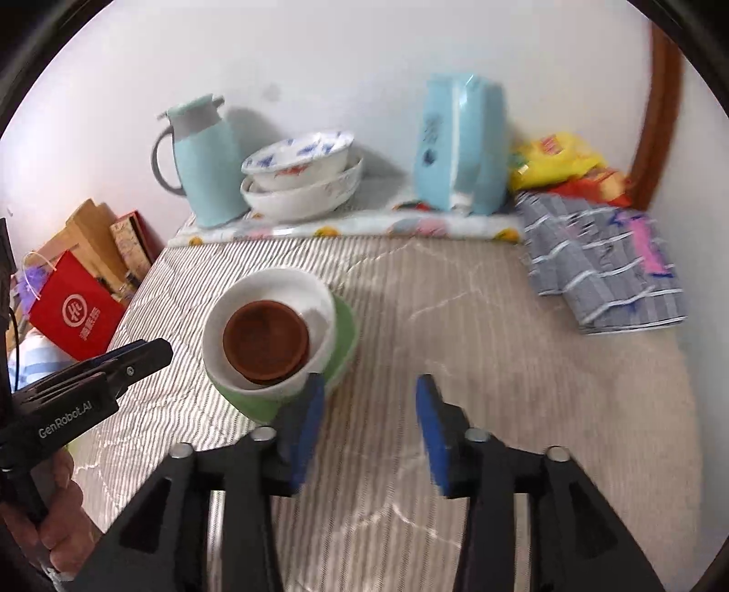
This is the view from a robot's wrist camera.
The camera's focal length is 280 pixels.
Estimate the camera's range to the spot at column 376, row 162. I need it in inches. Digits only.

18.6

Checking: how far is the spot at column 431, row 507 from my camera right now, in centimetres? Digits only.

18.0

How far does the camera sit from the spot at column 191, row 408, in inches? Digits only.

9.8

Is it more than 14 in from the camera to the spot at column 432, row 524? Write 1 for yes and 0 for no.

0

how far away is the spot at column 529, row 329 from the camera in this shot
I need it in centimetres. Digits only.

26.6

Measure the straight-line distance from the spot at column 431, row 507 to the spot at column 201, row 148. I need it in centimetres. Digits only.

54.9

